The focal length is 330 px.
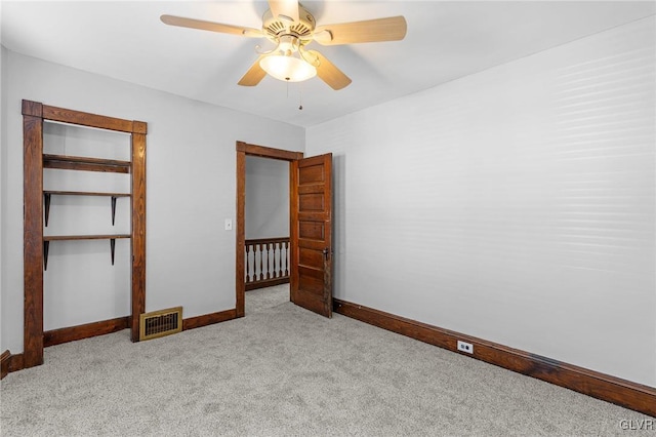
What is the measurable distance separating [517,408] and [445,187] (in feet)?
6.14

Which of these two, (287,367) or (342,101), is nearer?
(287,367)

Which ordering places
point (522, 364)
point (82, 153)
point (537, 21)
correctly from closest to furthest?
point (537, 21) < point (522, 364) < point (82, 153)

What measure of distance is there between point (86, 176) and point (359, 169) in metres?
2.89

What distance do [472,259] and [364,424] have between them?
5.66 ft

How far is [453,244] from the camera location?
3135 millimetres

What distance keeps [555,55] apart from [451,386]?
2.62m

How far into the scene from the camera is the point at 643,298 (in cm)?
216

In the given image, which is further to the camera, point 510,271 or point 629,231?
point 510,271

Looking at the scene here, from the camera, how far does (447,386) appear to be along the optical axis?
2.46 m

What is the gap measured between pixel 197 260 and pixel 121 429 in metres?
1.97

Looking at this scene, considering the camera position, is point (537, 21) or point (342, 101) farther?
point (342, 101)

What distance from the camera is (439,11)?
207 centimetres

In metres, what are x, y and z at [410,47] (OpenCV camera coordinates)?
(0.63, -1.31, 2.51)

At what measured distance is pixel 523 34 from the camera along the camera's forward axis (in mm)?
2330

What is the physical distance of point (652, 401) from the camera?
2.10m

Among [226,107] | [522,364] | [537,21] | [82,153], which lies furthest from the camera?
[226,107]

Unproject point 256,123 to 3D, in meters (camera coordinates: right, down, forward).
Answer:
(-0.92, -1.23, 4.24)

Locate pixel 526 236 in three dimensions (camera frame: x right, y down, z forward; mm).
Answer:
(1611, 146, 2662)

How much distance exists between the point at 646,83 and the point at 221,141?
3.79 m

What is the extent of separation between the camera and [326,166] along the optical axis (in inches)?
161

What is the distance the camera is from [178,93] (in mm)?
3516

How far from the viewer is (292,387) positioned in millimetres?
2428
